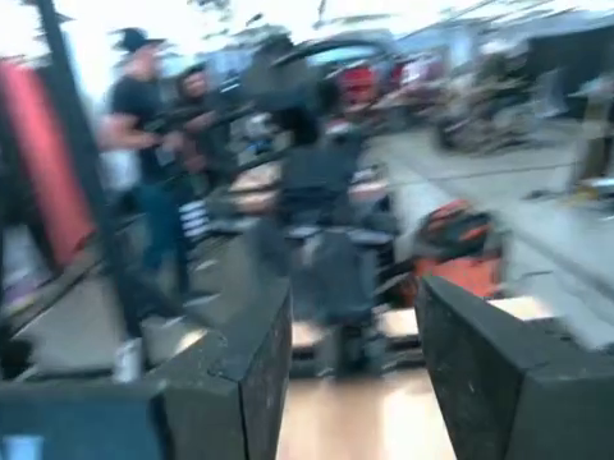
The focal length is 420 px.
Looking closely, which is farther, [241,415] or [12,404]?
[241,415]

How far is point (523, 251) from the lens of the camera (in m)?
3.301

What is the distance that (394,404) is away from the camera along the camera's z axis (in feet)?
2.100

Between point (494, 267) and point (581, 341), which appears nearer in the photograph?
point (581, 341)

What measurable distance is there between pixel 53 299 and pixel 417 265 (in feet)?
9.499

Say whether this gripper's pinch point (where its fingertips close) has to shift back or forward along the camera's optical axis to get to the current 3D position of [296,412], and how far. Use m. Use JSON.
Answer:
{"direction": "forward", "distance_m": 0.540}

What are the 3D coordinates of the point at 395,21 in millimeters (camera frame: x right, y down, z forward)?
(1067, -2506, 4960)

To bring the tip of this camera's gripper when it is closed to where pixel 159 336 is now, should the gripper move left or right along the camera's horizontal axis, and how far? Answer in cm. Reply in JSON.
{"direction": "left", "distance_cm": 26.5}

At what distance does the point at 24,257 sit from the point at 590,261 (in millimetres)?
4375

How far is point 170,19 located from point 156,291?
332.6 cm

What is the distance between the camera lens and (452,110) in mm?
5217

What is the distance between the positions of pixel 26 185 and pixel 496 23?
5130 mm

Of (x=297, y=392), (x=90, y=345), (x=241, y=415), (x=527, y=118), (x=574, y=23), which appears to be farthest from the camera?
(x=527, y=118)

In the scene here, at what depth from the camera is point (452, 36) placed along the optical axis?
4.927 m

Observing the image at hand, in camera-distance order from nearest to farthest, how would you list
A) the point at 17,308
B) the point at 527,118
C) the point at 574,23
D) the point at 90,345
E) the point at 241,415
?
1. the point at 241,415
2. the point at 90,345
3. the point at 17,308
4. the point at 574,23
5. the point at 527,118

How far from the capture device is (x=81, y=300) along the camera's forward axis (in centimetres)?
328.7

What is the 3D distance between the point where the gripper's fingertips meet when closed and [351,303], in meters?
0.550

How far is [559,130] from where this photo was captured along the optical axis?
5212 mm

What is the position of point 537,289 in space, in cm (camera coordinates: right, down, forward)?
(154.6, 39.9, 275.9)

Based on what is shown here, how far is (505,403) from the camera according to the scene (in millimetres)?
64

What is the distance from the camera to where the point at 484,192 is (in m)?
4.352

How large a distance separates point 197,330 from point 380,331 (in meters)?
0.315

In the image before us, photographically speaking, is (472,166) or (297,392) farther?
(472,166)

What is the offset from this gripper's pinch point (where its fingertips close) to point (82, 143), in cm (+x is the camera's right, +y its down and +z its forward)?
(-33.1, -14.1, 48.3)

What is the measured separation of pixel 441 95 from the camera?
5.174 meters

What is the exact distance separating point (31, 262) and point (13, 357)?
1.089 metres

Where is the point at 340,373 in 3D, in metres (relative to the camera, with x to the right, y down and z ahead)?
(0.059, 0.249, 0.719)
